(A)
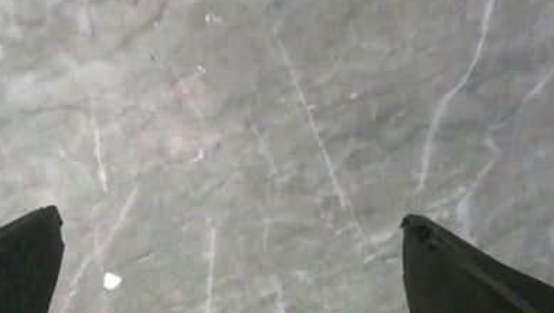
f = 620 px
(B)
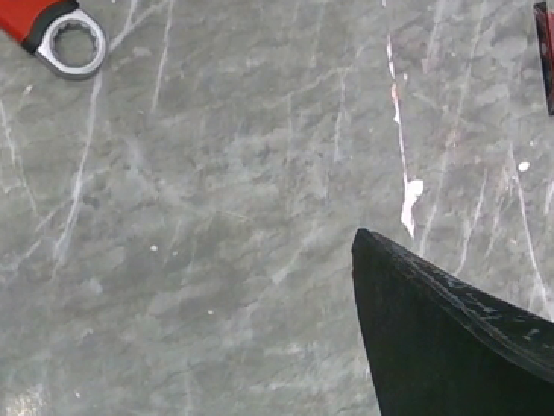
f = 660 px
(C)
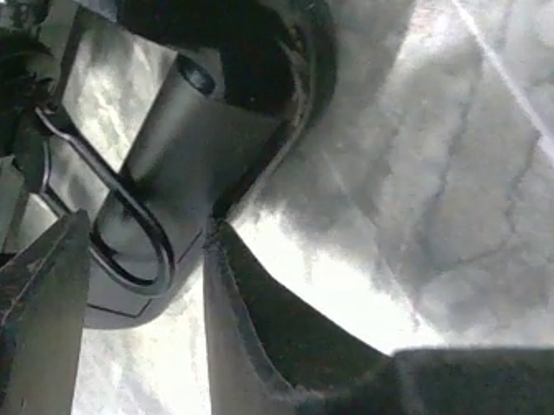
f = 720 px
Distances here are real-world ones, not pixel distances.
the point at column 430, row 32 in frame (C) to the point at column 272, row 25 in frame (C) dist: 25 millimeters.
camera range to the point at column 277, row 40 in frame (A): 242 millimeters.
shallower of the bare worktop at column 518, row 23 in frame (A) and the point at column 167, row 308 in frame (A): The bare worktop at column 518, row 23 in frame (A).
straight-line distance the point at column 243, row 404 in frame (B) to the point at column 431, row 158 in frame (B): 174 millimeters.
